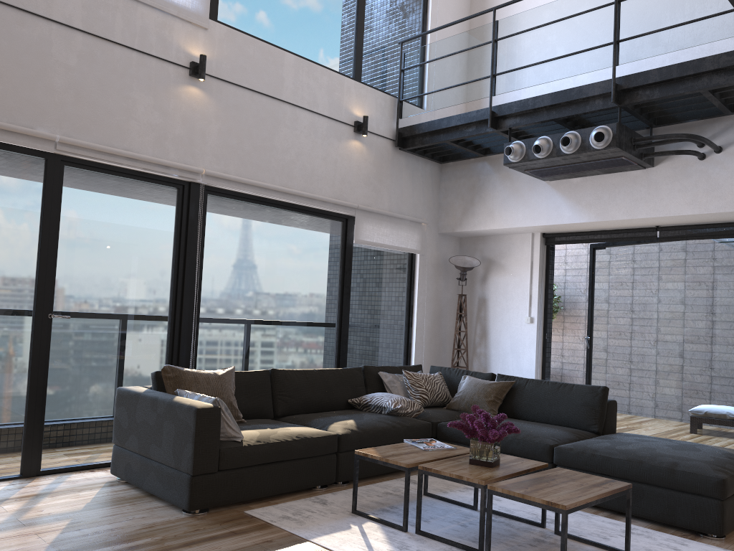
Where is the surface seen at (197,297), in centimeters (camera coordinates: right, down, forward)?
(-128, 9, 480)

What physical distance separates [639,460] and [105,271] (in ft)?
11.9

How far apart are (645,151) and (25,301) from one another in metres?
4.67

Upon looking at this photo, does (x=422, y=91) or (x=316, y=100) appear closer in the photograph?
(x=316, y=100)

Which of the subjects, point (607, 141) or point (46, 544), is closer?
point (46, 544)

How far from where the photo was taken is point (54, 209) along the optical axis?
407 cm

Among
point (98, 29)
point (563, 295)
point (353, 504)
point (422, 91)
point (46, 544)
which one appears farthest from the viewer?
point (563, 295)

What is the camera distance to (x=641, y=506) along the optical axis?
12.1ft

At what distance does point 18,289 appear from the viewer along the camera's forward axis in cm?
394

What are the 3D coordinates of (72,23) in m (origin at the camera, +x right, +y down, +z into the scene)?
(-1.90, -1.69, 4.10)

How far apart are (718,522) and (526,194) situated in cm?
344

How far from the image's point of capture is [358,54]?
6.01 metres

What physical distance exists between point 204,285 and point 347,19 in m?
2.90

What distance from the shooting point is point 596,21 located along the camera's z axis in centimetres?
491

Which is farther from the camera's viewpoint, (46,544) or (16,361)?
(16,361)

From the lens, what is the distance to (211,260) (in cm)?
493

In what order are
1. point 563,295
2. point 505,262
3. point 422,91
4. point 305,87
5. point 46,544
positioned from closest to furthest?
point 46,544
point 305,87
point 422,91
point 505,262
point 563,295

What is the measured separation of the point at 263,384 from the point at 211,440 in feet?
3.78

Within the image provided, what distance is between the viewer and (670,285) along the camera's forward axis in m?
6.04

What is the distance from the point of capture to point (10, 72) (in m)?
3.85

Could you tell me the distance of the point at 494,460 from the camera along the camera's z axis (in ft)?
10.9

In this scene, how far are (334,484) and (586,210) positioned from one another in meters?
3.28

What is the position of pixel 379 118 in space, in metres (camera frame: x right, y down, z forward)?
(0.12, -1.62, 6.15)
